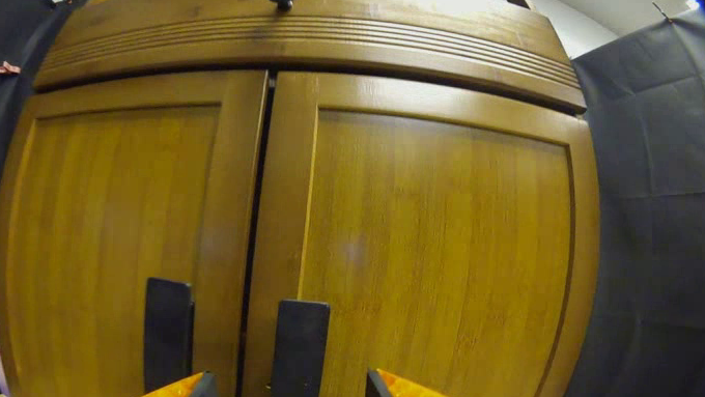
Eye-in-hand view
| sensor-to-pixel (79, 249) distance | 195 millimetres |
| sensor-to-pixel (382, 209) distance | 222 millimetres |
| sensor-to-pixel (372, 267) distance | 214 millimetres |
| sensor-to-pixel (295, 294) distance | 206 millimetres |
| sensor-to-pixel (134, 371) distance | 182 millimetres |
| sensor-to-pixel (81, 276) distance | 191 millimetres |
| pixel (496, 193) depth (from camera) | 232 millimetres |
